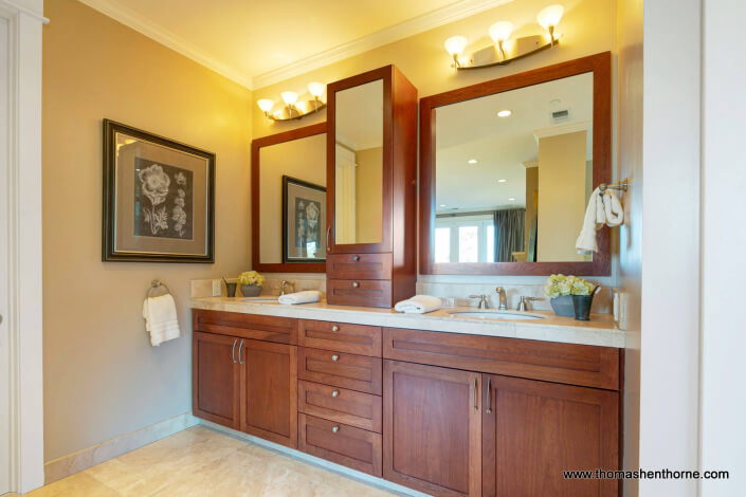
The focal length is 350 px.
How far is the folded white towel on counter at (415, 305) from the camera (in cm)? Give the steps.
Endpoints: (394, 305), (442, 305)
Physical size ~ 24.8 cm
Apparent size = 442 - 394 = 48 px
Depth = focal length * physical size / apparent size = 350 * 24.8 / 48 = 180.8 cm
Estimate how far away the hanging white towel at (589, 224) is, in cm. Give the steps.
Endpoints: (599, 186), (581, 252)
Physical size ~ 29.4 cm
Apparent size = sqrt((599 - 581)**2 + (252 - 186)**2) = 68 px
Depth = focal length * physical size / apparent size = 350 * 29.4 / 68 = 151.3 cm
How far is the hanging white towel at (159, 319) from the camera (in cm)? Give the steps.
Endpoints: (150, 296), (159, 345)
Physical size ~ 32.7 cm
Apparent size = sqrt((159 - 150)**2 + (345 - 296)**2) = 50 px
Depth = focal length * physical size / apparent size = 350 * 32.7 / 50 = 228.9 cm
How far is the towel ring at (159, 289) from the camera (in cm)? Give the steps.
Endpoints: (145, 293), (170, 293)
Physical size ~ 16.8 cm
Apparent size = 170 - 145 = 25 px
Depth = focal length * physical size / apparent size = 350 * 16.8 / 25 = 235.2 cm
